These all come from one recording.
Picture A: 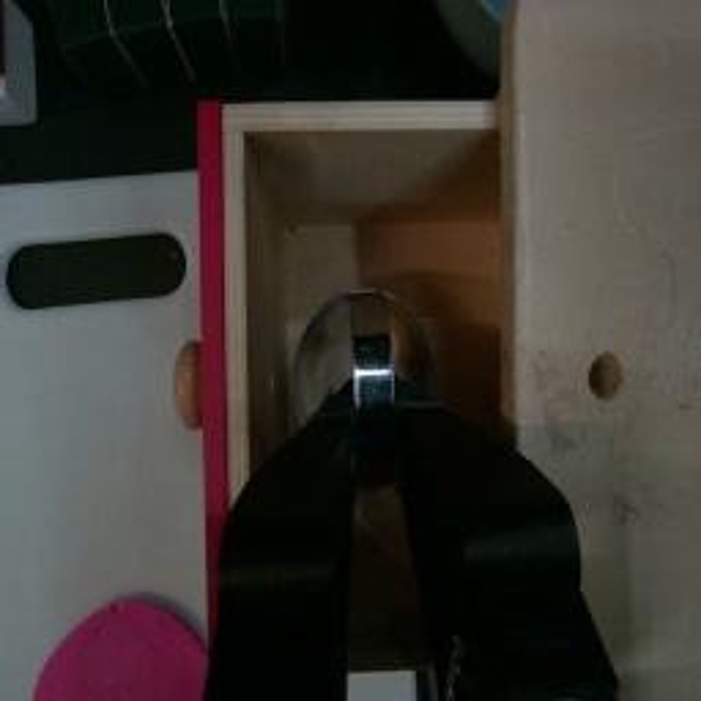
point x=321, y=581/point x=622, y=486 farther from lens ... Point x=622, y=486
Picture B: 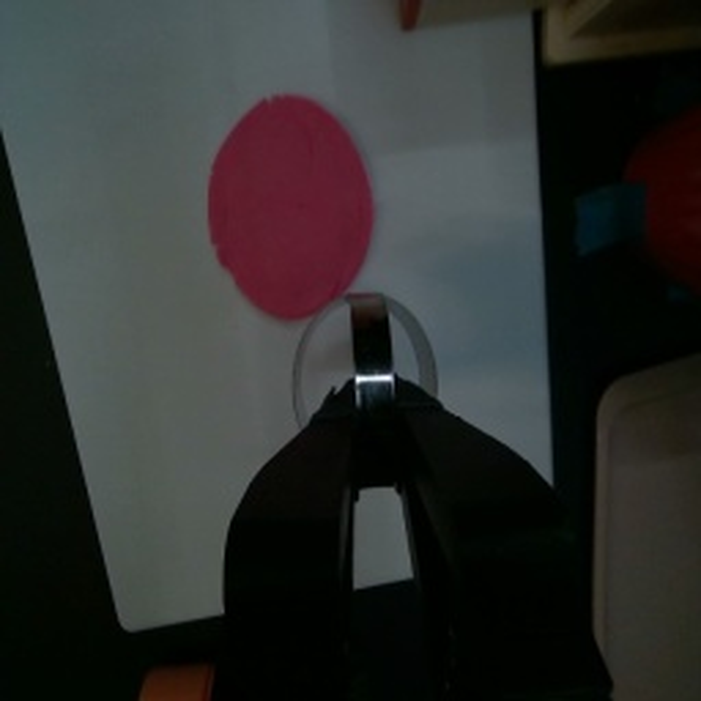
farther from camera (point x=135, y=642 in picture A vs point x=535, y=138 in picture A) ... Point x=135, y=642 in picture A
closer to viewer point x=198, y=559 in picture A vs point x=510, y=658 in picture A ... Point x=510, y=658 in picture A
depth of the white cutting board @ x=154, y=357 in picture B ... 9.1 inches
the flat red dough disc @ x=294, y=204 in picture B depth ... 8.5 inches
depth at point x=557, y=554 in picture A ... 2.8 inches
